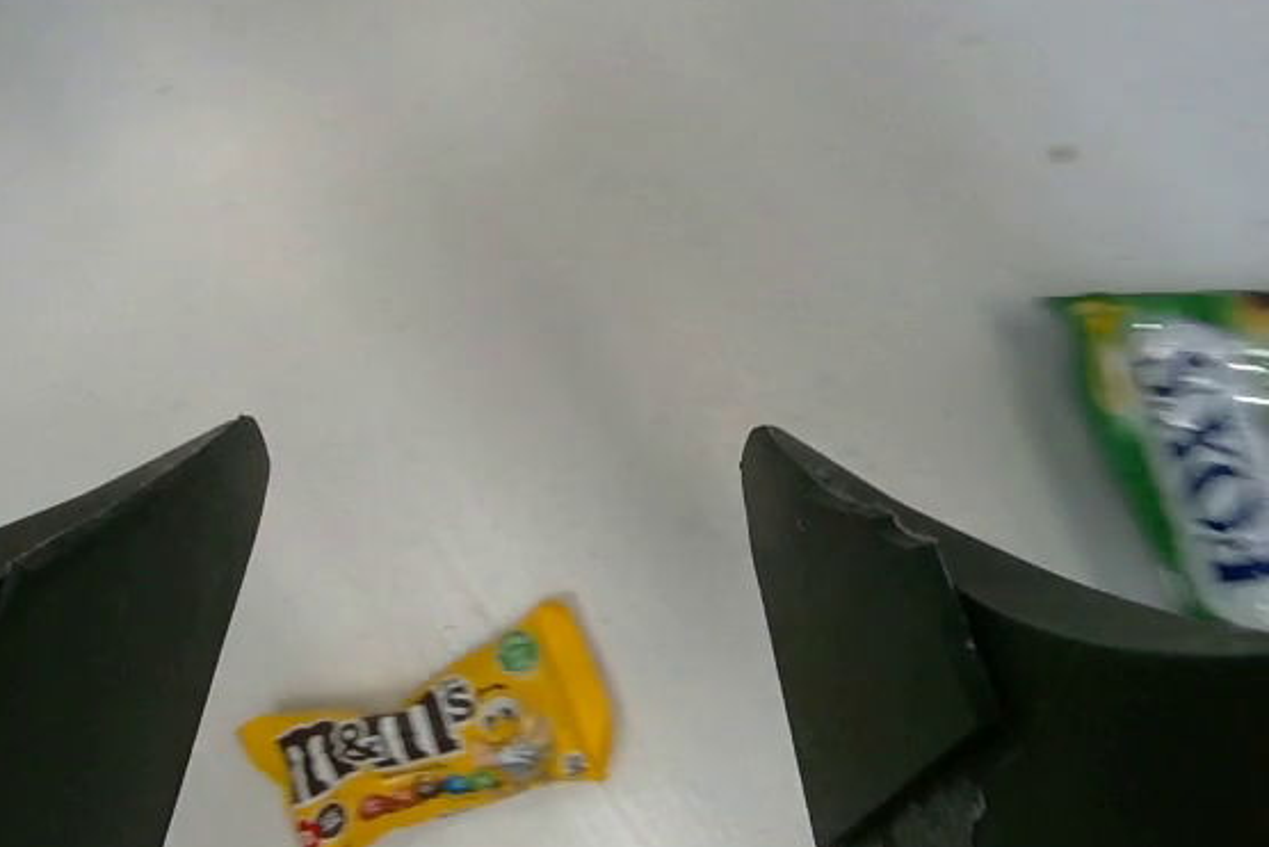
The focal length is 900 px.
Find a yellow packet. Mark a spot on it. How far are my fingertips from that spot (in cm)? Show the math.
Where the fingertips would meet: pixel (501, 446), depth ≈ 14.9 cm
Yellow packet: pixel (516, 720), depth ≈ 31.6 cm
Forward = object depth - fingertip depth = 31.6 - 14.9 = 16.7 cm
Right of the fingertips ≈ -0.2 cm
Down from the fingertips ≈ 11.6 cm
Total distance = √(forward² + right² + down²) = √(16.7² + (-0.2)² + 11.6²) = 20.3 cm
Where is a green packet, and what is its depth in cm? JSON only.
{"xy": [1174, 366], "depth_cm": 28.3}
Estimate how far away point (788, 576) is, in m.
0.125
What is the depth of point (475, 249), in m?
0.369
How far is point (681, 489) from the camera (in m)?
0.341
